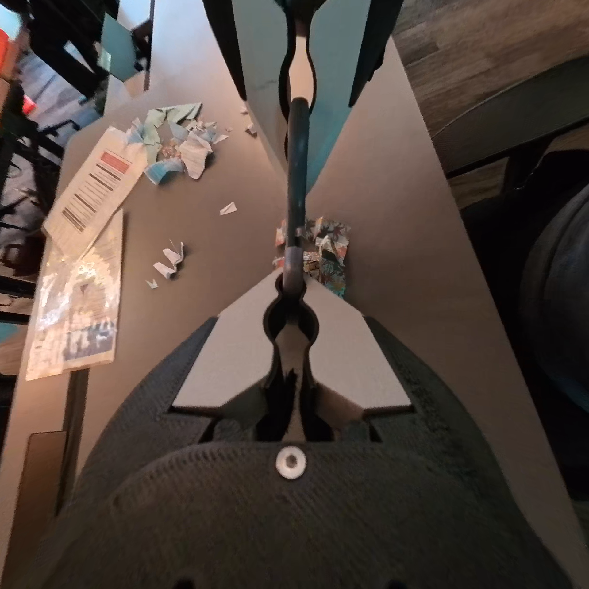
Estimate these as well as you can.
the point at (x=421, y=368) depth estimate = 8 cm
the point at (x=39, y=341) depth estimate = 47 cm
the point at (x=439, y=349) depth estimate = 25 cm
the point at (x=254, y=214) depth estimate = 37 cm
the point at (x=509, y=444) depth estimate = 21 cm
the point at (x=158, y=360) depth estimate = 36 cm
